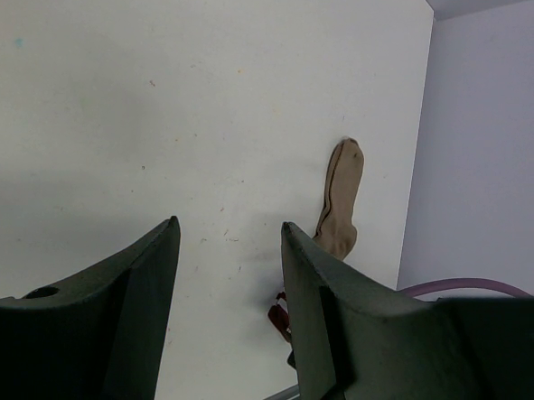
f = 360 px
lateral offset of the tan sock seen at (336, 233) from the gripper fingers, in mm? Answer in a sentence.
The side-to-side move that centers the gripper on the tan sock seen at (336, 233) is 142mm right.
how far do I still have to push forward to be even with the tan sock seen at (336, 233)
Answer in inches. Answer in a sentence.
The forward distance from the fingertips along the approach axis to the tan sock seen at (336, 233) is 8.0in.
